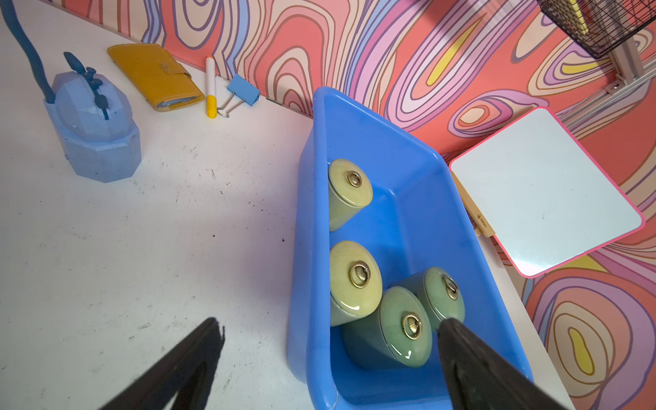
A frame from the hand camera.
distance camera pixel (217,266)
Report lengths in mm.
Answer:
272 millimeters.
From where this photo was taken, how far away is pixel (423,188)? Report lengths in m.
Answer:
0.49 meters.
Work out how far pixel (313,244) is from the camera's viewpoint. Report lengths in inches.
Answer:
9 inches.
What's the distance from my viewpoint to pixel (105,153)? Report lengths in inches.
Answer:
9 inches.
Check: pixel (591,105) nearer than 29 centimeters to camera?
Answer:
No.
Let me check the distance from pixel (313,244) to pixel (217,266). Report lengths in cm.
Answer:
13 centimeters.
